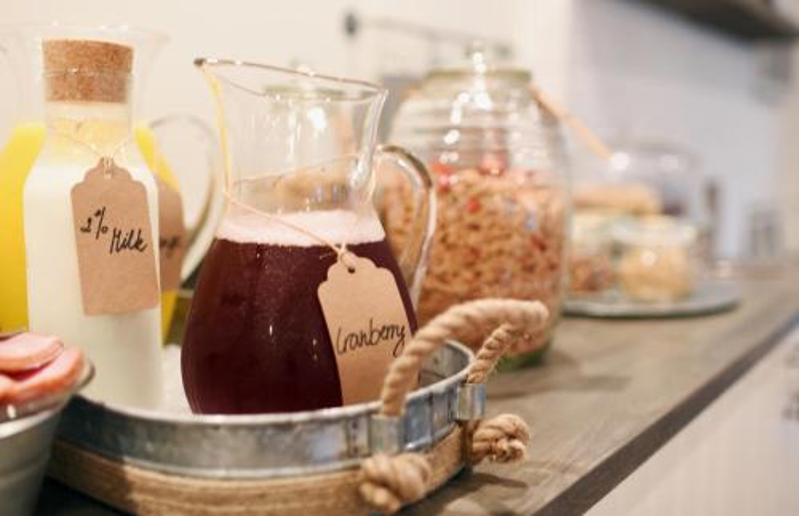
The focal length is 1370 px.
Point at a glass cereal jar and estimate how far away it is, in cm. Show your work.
Location: (484, 190)
Opposite edges: (462, 66), (520, 363)
Apparent size = sqrt((520 - 462)^2 + (363 - 66)^2) = 303 px
Physical size ≈ 30.5 cm
Distance = focal length * physical size / apparent size = 1370 * 30.5 / 303 = 137.9 cm
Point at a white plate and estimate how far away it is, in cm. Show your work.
Location: (657, 310)
Opposite edges: (564, 310), (740, 297)
Apparent size = sqrt((740 - 564)^2 + (310 - 297)^2) = 176 px
Physical size ≈ 23.5 cm
Distance = focal length * physical size / apparent size = 1370 * 23.5 / 176 = 182.9 cm
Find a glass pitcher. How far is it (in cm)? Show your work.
Location: (288, 235)
Opposite edges: (253, 411), (320, 75)
Apparent size = sqrt((320 - 253)^2 + (411 - 75)^2) = 343 px
Physical size ≈ 25.4 cm
Distance = focal length * physical size / apparent size = 1370 * 25.4 / 343 = 101.5 cm
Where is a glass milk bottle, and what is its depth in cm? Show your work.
Location: (61, 226)
Opposite edges: (74, 40), (109, 401)
Apparent size = sqrt((109 - 74)^2 + (401 - 40)^2) = 363 px
Physical size ≈ 27.1 cm
Distance = focal length * physical size / apparent size = 1370 * 27.1 / 363 = 102.3 cm
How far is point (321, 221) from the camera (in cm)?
100.9
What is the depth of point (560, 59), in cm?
243.3
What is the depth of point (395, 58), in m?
1.993
